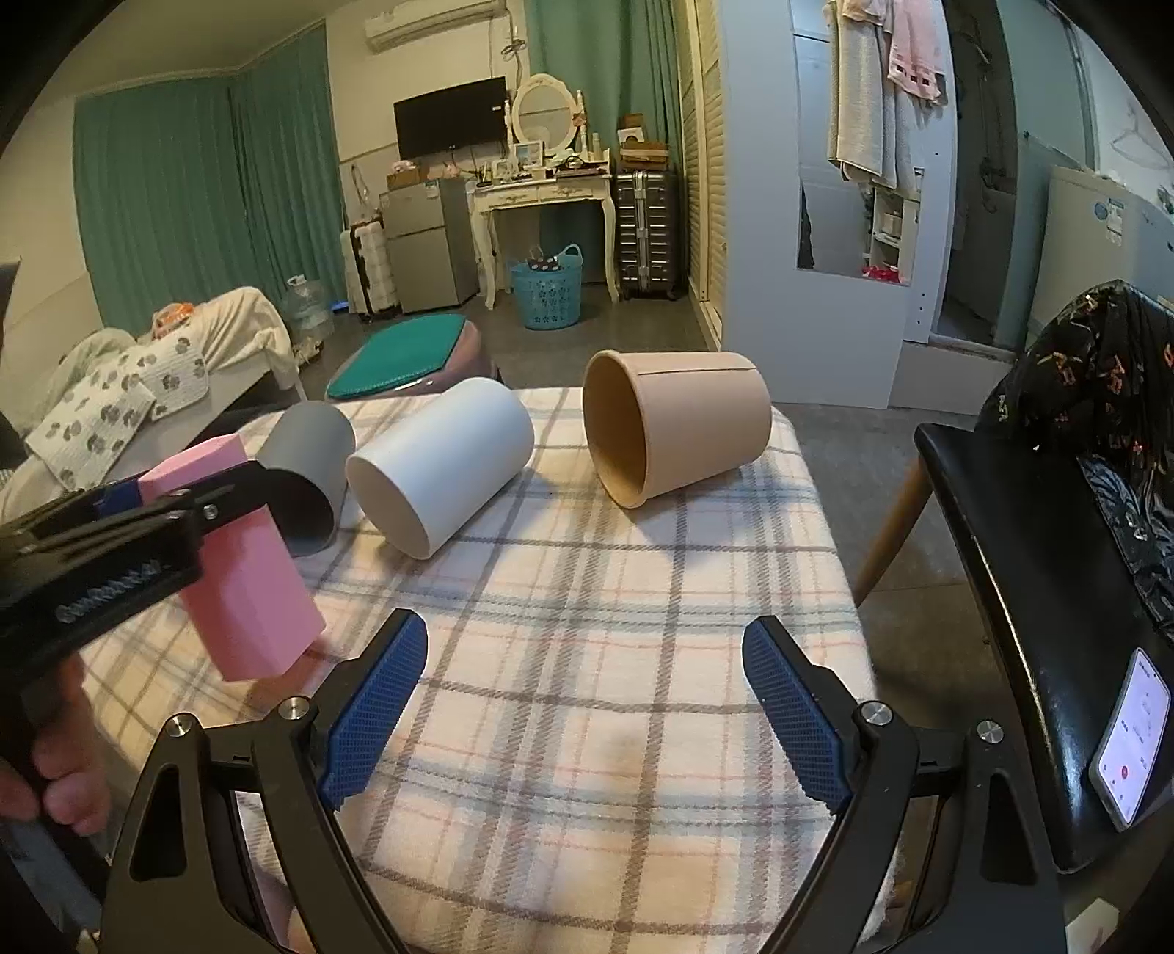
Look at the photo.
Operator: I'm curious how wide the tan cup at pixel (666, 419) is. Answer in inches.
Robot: 2.9
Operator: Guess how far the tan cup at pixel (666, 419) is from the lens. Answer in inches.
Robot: 8.5
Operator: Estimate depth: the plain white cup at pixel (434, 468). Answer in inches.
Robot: 8.7
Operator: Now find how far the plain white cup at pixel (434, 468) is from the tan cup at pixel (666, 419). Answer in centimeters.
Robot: 11.9
